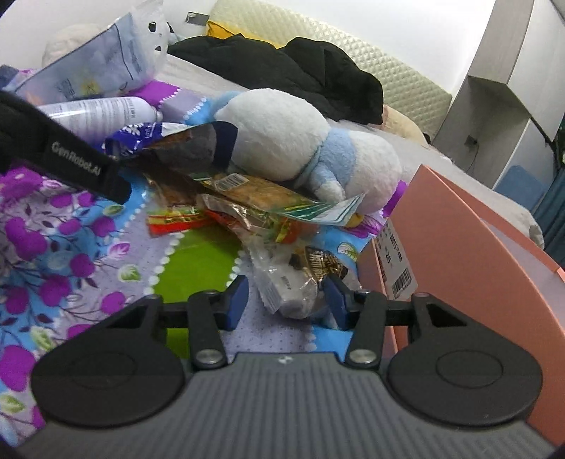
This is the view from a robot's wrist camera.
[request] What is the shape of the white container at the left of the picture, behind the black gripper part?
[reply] Cylindrical.
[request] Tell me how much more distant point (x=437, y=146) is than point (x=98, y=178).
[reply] Point (x=437, y=146) sits 162.5 cm further back.
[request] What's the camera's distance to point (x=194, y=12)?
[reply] Maybe 135.5 cm.
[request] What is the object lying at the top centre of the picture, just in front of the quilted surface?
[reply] It is a crumpled piece of black fabric.
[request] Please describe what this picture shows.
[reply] The picture shows black gripper parts in the foreground over a bed with a colourful patterned cover, on which lie shiny snack-like packets, a white and blue plush item, dark fabric and a reddish box.
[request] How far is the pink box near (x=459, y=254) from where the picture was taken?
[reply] Maybe 12.0 cm.
